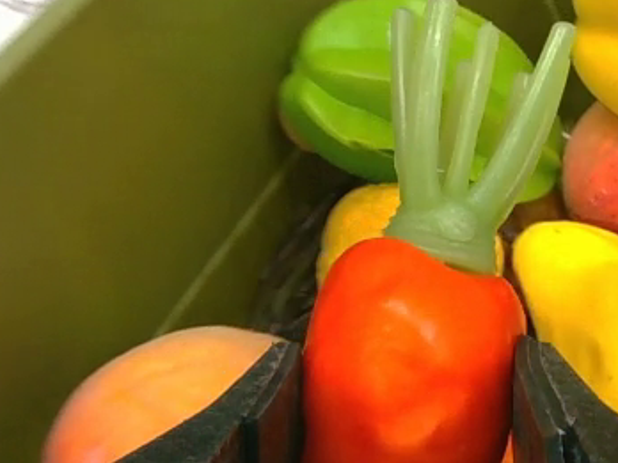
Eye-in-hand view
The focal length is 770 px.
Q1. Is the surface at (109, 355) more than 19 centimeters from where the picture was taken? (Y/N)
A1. Y.

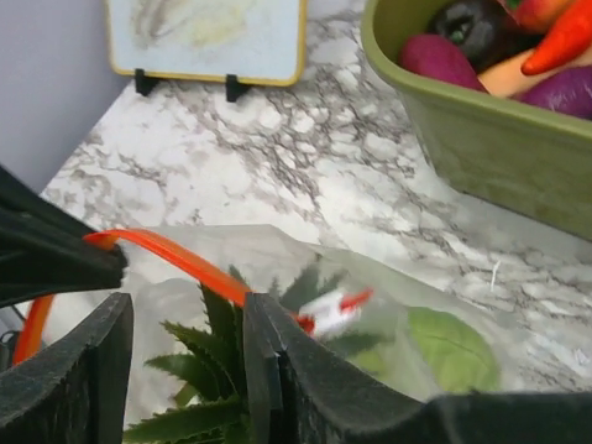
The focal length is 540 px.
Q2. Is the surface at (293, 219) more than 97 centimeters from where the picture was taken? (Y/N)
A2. N.

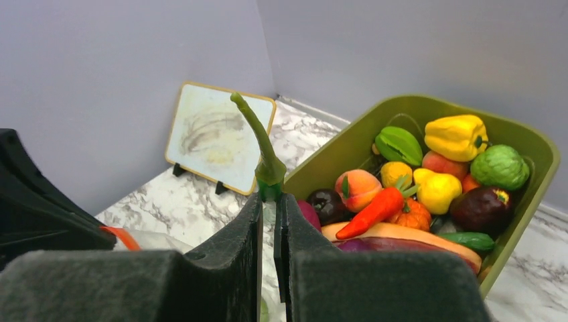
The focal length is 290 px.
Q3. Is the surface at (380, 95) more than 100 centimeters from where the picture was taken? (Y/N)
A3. N.

